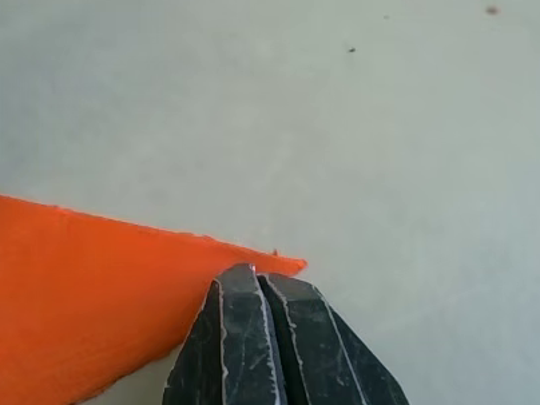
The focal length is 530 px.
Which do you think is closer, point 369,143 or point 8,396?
point 8,396

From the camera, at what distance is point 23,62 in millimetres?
131

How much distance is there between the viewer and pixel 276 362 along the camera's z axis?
66mm

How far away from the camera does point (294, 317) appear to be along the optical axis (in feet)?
0.243

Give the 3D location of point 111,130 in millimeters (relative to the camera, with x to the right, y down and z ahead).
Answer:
(-38, -17, 122)

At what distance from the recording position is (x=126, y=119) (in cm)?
12.5

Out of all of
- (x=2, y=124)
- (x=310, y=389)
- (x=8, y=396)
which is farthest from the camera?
(x=2, y=124)

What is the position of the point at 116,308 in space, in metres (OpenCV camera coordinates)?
(-0.029, 0.020, 0.095)

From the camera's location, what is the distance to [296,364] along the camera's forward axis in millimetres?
65

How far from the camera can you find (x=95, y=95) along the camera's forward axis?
0.128 meters

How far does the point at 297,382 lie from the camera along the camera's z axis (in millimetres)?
63

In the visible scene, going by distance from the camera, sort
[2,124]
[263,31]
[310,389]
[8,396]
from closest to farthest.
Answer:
1. [310,389]
2. [8,396]
3. [2,124]
4. [263,31]

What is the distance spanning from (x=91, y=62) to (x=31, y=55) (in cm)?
1.6

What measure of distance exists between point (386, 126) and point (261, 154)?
0.034 meters

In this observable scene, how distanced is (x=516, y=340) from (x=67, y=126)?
0.108 metres

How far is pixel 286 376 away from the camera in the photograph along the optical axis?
0.214 feet

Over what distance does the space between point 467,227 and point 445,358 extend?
3.2cm

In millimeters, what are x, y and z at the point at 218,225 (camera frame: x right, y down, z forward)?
(-11, 5, 112)

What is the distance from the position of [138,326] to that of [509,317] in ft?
0.243

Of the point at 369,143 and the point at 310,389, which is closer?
the point at 310,389

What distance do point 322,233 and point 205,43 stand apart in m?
0.065

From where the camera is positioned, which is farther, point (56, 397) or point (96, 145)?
point (96, 145)

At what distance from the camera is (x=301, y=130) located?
0.431ft
